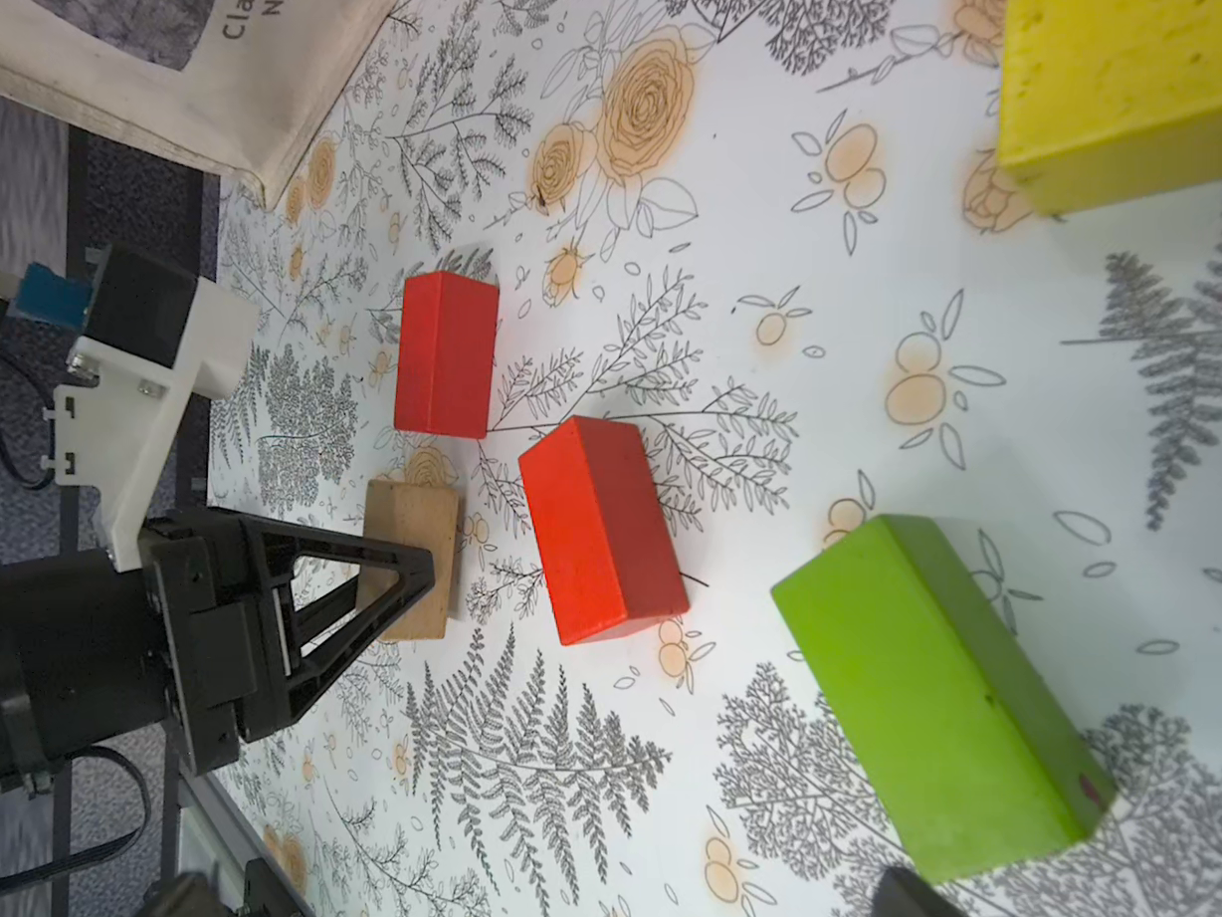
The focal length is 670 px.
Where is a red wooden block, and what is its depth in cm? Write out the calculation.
Location: (608, 559)
Edges: (571, 418), (627, 634)
Apparent size = sqrt((627 - 571)**2 + (634 - 418)**2) = 223 px
Actual size ~ 6.2 cm
Distance from the camera = focal length * actual size / apparent size = 670 * 6.2 / 223 = 18.6 cm
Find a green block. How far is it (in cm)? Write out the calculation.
Location: (986, 775)
Edges: (860, 759), (1020, 649)
Apparent size = sqrt((1020 - 860)**2 + (759 - 649)**2) = 194 px
Actual size ~ 3.8 cm
Distance from the camera = focal length * actual size / apparent size = 670 * 3.8 / 194 = 13.1 cm
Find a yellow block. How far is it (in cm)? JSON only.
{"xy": [1218, 49], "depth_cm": 10.0}
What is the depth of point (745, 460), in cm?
19.0
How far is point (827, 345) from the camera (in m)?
0.173
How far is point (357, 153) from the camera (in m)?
0.373
